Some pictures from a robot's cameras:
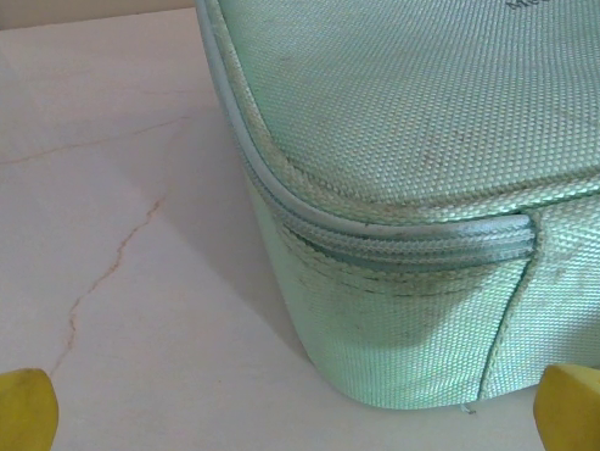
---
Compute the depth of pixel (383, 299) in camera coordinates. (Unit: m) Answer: Close to 0.111 m.
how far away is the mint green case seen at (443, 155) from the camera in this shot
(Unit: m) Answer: Its depth is about 0.108 m.
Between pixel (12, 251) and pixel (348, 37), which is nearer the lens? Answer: That would be pixel (348, 37).
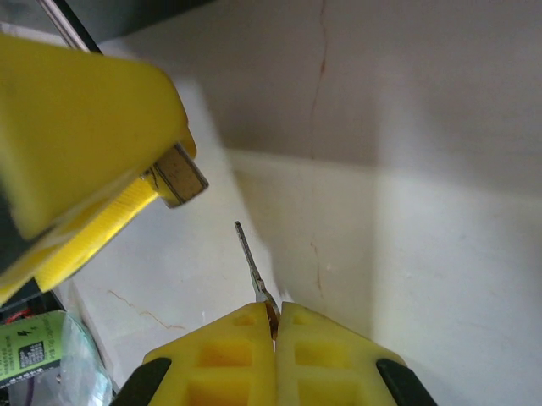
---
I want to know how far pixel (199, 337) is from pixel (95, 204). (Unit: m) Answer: They're about 0.035 m apart.
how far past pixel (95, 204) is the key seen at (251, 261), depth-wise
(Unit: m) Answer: About 0.045 m.
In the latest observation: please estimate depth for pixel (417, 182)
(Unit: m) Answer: Its depth is about 0.071 m.
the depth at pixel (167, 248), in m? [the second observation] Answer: Approximately 0.153 m.
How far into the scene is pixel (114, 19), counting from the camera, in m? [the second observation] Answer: I'd say 0.172 m.
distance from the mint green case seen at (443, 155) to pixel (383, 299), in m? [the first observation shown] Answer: Roughly 0.035 m in a straight line.
